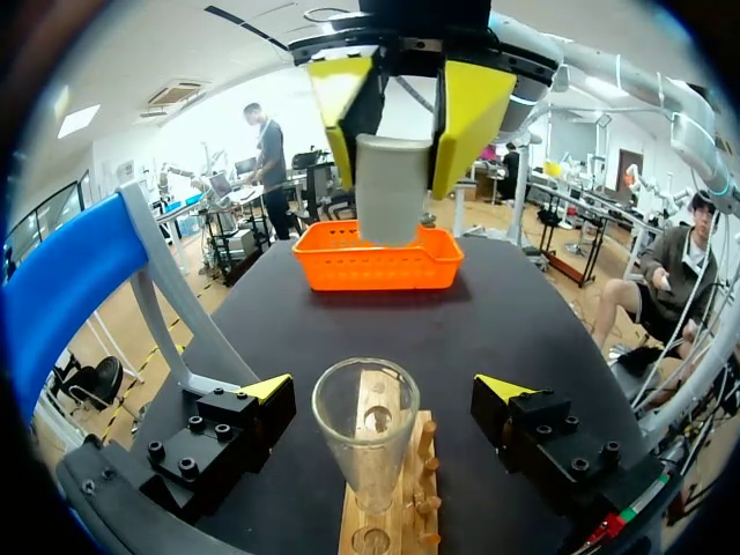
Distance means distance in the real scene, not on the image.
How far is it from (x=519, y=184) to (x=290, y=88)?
14.775 feet

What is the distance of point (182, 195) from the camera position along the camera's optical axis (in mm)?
2398

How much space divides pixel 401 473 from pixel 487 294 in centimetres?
34.4

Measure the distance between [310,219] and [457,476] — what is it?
4.516 feet

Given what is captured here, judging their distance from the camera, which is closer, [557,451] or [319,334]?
[557,451]

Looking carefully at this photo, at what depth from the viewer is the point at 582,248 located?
8.207 feet

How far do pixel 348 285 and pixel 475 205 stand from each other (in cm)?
405.7

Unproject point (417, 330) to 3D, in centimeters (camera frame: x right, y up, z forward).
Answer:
(5.4, -6.0, 35.7)

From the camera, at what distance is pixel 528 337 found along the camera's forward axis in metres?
0.33

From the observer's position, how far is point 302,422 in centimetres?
23.5

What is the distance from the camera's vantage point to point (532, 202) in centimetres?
419.8

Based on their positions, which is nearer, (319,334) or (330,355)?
(330,355)

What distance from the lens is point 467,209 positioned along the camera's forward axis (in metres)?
3.56

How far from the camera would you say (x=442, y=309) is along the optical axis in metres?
0.39

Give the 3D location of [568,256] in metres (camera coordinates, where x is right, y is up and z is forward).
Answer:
(2.242, 0.400, 2.302)

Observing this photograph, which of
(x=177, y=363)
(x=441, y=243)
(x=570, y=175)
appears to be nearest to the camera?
(x=177, y=363)

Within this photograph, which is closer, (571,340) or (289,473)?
(289,473)

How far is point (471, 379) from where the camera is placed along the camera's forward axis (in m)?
0.28

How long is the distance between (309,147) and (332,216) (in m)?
3.91

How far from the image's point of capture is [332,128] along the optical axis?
6.3 centimetres

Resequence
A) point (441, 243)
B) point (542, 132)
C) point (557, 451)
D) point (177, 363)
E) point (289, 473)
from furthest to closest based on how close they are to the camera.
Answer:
point (542, 132)
point (441, 243)
point (177, 363)
point (289, 473)
point (557, 451)

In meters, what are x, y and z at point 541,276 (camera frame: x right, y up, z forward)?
(0.362, 0.028, 0.470)

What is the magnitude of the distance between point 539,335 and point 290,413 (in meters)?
0.37
